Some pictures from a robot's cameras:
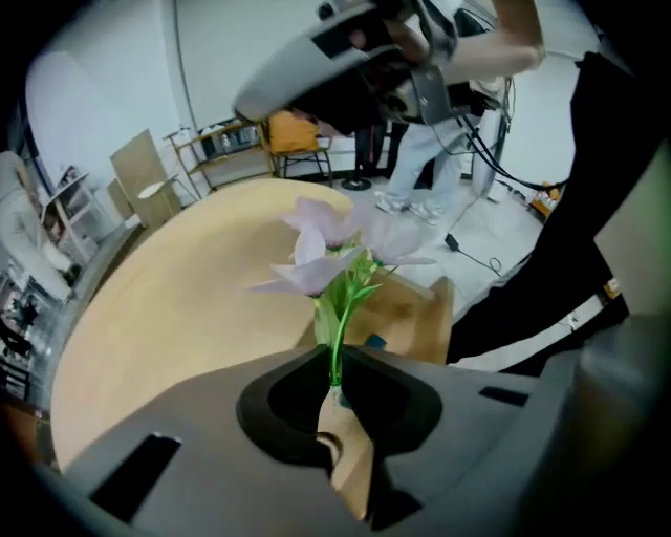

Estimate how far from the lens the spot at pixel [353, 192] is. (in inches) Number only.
52.4
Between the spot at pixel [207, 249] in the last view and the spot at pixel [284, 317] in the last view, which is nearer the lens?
spot at pixel [284, 317] in the last view
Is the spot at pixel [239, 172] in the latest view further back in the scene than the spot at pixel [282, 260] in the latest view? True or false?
true
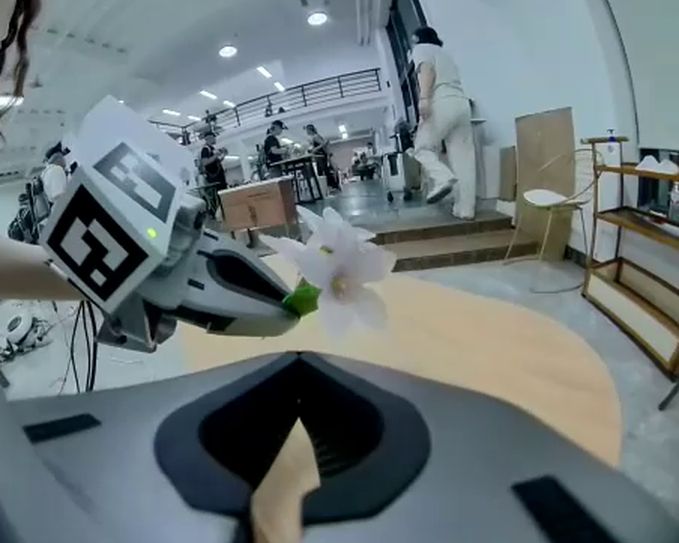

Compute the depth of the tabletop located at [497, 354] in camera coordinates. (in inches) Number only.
12.6
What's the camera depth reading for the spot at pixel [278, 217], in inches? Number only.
70.8
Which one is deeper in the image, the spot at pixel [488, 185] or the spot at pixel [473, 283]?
spot at pixel [488, 185]
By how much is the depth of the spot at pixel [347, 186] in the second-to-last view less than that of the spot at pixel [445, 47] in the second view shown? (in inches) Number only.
27.2
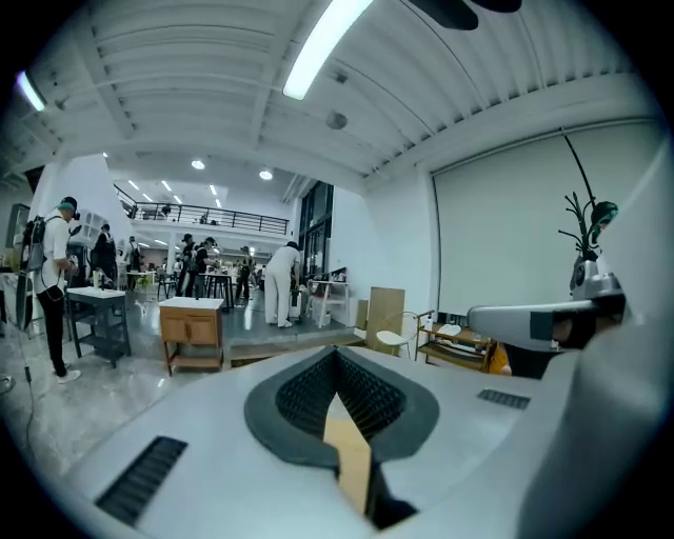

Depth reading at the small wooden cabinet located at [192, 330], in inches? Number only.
45.6
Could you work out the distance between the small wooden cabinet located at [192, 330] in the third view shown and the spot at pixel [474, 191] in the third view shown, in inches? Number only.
131.1
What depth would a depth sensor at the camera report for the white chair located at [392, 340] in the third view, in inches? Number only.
63.5
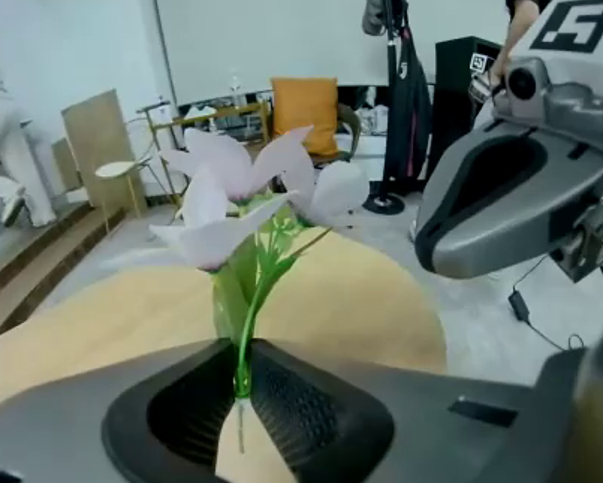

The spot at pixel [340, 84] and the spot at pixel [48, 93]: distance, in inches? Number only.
94.5
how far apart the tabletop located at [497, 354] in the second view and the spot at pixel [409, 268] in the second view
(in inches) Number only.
51.8
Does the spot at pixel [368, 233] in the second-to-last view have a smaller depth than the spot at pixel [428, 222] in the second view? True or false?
false
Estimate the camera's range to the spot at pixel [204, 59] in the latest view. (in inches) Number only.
48.7
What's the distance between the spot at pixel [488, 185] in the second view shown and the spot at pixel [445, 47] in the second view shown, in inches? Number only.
78.3
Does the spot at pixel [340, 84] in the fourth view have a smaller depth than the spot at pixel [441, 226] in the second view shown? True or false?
true
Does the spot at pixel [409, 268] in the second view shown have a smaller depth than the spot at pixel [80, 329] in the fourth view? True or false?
false
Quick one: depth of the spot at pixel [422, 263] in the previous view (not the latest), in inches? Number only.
70.7
